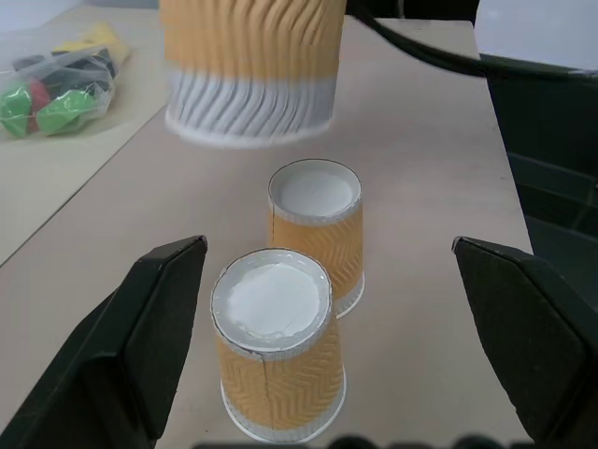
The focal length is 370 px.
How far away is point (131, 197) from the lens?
329mm

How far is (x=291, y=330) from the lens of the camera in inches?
5.64

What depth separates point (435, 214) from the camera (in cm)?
30.1

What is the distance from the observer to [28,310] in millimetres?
248

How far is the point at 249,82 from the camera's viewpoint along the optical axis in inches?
4.43

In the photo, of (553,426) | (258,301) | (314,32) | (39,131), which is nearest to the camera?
(553,426)

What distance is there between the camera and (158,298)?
0.07 meters

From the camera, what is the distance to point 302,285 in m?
0.16

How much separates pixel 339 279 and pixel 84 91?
37.0 cm

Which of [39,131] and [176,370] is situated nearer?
[176,370]

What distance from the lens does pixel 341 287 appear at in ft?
0.73

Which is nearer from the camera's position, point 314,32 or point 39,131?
point 314,32

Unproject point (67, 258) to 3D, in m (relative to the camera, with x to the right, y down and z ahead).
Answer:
(-0.178, 0.026, 0.279)

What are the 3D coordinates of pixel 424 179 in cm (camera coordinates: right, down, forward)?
(11.2, -4.2, 33.4)

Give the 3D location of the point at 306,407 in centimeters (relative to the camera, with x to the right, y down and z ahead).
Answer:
(0.2, 8.4, 16.9)

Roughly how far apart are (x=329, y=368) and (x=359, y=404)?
0.05 metres

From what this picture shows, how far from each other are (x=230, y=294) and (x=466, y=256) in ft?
0.32

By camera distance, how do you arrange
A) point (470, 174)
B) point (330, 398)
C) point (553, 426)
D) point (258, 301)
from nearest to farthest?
point (553, 426), point (258, 301), point (330, 398), point (470, 174)

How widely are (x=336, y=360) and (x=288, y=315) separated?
0.04 meters

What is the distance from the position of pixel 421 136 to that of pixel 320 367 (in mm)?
299

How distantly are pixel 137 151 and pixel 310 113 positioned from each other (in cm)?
30.9

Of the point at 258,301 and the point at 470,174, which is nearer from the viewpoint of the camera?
the point at 258,301

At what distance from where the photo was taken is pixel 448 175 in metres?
0.34
